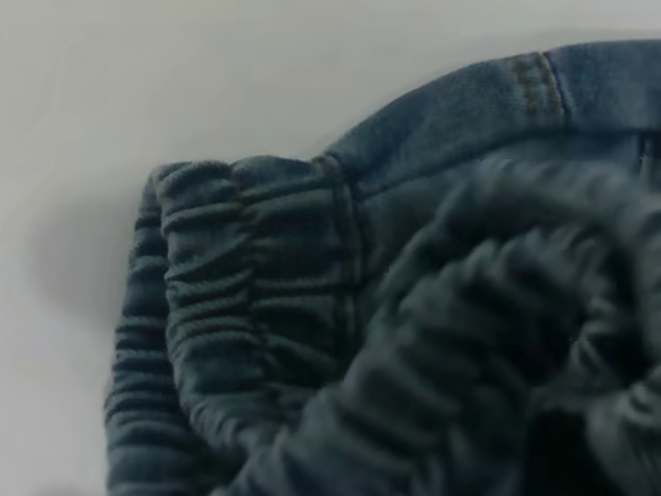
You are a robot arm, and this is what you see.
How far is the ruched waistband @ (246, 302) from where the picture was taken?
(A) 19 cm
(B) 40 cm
A
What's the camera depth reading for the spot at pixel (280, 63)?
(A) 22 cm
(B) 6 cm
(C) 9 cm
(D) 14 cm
A
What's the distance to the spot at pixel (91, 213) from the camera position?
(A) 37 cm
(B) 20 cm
B
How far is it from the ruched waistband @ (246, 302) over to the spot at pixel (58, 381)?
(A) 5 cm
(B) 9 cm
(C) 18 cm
A
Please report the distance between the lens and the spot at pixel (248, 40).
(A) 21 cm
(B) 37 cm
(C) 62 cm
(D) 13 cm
A
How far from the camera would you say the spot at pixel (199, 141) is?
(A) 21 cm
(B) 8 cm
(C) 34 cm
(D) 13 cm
A
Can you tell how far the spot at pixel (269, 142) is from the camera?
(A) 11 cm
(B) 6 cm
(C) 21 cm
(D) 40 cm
C
